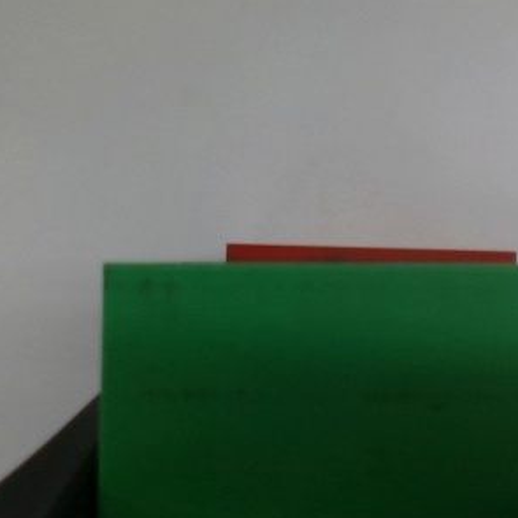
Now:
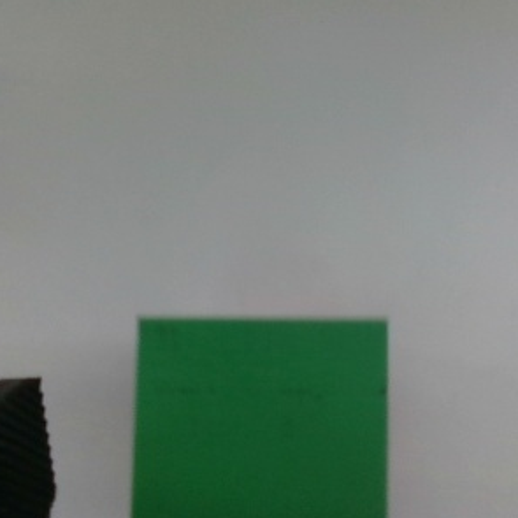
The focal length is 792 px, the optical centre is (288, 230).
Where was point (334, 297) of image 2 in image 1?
[468, 174]
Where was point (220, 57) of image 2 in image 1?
out of view
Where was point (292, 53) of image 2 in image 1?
out of view
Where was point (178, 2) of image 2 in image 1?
out of view
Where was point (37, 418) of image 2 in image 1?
on the gripper
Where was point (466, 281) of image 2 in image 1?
out of view
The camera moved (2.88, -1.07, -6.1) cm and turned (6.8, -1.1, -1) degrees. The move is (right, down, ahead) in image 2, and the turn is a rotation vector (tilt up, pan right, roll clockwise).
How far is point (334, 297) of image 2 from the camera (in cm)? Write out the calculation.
In image 1: (468, 174)
Lens distortion: small
With the camera's turn undone = (468, 174) rotated by (-6.8, 1.1, 1) degrees = (484, 271)
Parallax in x = 484 - 334 = 150 px
Pixels from centre = 484 - 288 = 196 px
Depth = (focal length · move right - pixels from centre · move ahead) / parallax = (792 · 2.88 - 196 · (-6.1)) / 150 = (2280.96 - (-1195.6)) / 150 = 3476.56 / 150 = 23.2 cm
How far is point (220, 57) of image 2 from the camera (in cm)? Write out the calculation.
In image 1: out of view, so can't triangulate
Depth ≈ 24.3 cm
